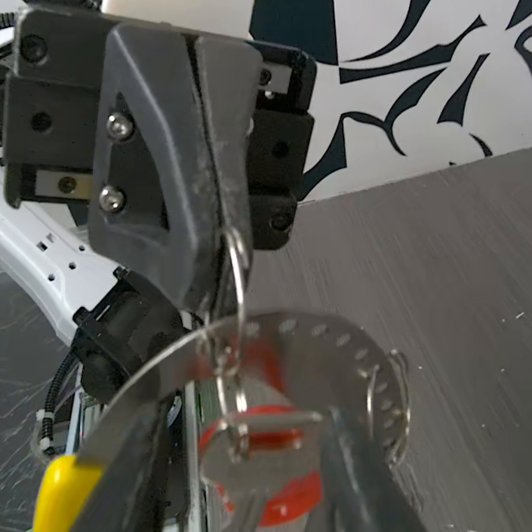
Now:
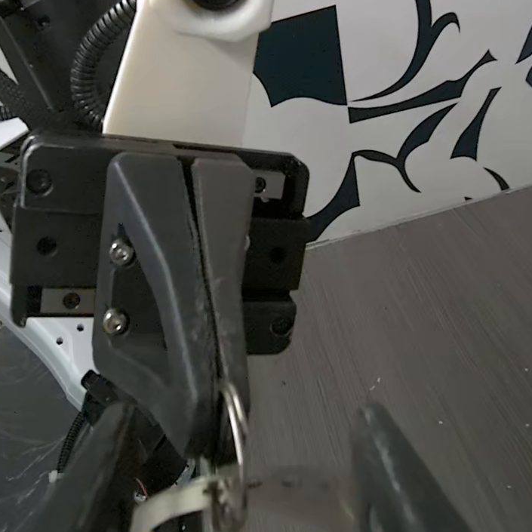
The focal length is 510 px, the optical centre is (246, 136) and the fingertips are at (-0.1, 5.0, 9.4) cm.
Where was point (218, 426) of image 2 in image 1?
[219, 274]
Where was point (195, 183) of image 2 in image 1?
[198, 57]
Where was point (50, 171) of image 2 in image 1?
[46, 39]
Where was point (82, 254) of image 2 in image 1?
[78, 134]
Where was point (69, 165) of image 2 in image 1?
[66, 34]
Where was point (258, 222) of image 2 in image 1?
[262, 112]
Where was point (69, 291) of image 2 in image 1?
[65, 174]
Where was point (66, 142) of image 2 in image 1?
[63, 9]
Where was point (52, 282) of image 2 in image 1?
[47, 162]
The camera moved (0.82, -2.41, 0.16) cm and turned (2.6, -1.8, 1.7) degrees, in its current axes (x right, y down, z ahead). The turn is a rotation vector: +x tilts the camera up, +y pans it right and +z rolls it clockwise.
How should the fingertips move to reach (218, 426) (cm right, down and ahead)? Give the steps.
Match in image 1: (219, 274)
Lens distortion: small
Corrected for the turn = (219, 274) rotated by (-2.6, 1.8, -1.7) degrees = (239, 300)
Parallax in y = 300 − 426 = -126 px
Pixels from centre = 300 − 136 = 164 px
Depth = (focal length × move down − pixels from centre × move ahead) / parallax = (510 × (-2.41) − 164 × 0.16) / (-126) = (-1229.1 − 26.24) / (-126) = -1255.34 / (-126) = 10.0 cm
Right of the camera ≈ -0.5 cm
Down from the camera ≈ 5.3 cm
Offset = (right, down, depth) − fingertips = (-0.5, 5.3, 10.0) − (-0.1, 5.0, 9.4) = (-0.4, 0.3, 0.6) cm
Between the fingers? yes
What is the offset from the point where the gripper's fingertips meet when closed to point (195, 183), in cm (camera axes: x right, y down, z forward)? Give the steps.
Match in image 1: (198, 57)
Lens distortion: small, but non-square pixels can throw off triangulation
Estimated depth ≈ 15.3 cm
Right of the camera = (x − centre x) × depth / focal length = (195 − 246) × 15.3 / 510 = -1.5 cm
Down from the camera = (y − centre y) × depth / focal length = (183 − 136) × 15.3 / 510 = 1.4 cm
Offset = (right, down, depth) − fingertips = (-1.5, 1.4, 15.3) − (-0.1, 5.0, 9.4) = (-1.4, -3.6, 5.9) cm
Between the fingers? no
